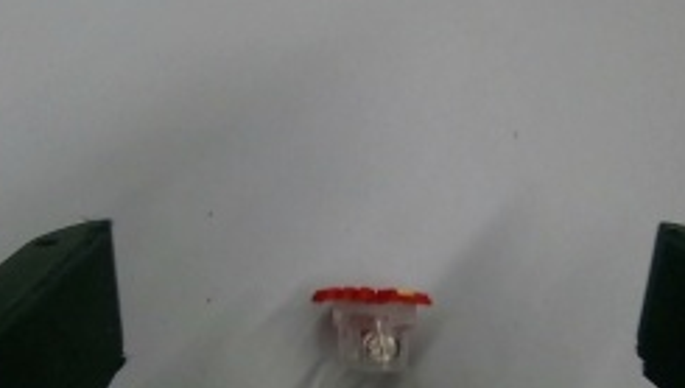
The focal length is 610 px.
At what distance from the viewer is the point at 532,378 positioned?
0.138 meters

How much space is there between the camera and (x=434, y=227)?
0.150 metres

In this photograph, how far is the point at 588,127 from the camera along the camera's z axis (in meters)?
0.170

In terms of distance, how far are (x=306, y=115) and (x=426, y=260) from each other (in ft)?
0.158

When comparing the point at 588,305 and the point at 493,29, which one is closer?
the point at 588,305

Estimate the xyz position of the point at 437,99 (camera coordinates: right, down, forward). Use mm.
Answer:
(26, -26, 166)

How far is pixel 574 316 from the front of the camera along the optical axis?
14.6 cm

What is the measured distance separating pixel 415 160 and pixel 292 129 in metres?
0.032

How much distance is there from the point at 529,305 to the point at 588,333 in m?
0.015

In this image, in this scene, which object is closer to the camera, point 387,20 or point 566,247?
point 566,247

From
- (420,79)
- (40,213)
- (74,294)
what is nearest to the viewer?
(74,294)

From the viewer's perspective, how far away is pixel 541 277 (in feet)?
0.489

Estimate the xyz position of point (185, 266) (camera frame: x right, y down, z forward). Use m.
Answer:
(-0.035, 0.016, 0.136)

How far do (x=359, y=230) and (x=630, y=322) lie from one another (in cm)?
7.0

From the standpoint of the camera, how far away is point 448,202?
0.154 meters

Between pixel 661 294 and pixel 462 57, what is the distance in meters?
0.099

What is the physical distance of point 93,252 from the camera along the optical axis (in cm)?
8.6

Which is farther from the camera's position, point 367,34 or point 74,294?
point 367,34

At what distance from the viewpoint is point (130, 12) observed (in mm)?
162

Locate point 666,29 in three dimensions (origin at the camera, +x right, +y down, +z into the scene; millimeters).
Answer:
(100, -51, 191)

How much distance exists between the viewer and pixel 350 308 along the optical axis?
5.10 inches

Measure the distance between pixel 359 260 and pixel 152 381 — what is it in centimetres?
5.3

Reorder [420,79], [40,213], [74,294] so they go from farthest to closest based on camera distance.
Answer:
1. [420,79]
2. [40,213]
3. [74,294]
